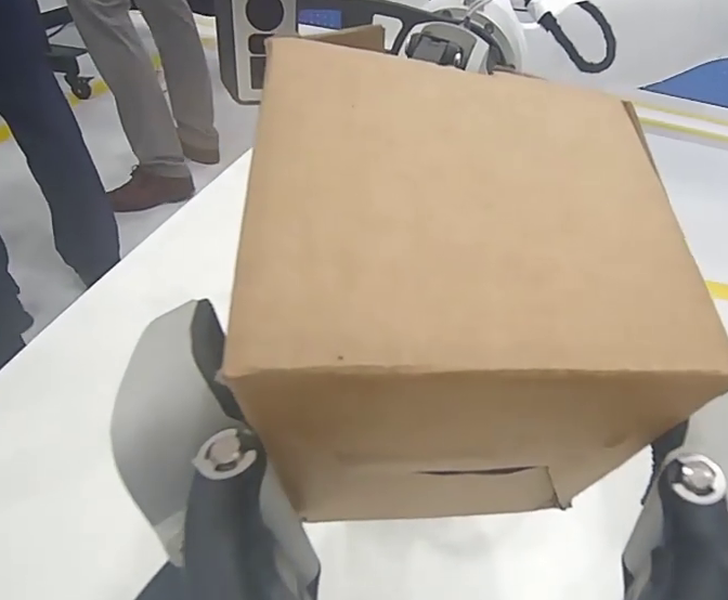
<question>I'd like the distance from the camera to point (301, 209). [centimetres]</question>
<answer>9.0</answer>
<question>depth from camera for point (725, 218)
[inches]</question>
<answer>76.8</answer>
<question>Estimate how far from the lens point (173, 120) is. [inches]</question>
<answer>75.0</answer>
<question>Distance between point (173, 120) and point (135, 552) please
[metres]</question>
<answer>1.829</answer>
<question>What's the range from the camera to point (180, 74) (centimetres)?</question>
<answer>180.6</answer>
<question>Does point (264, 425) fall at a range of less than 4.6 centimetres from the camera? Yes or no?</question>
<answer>no</answer>
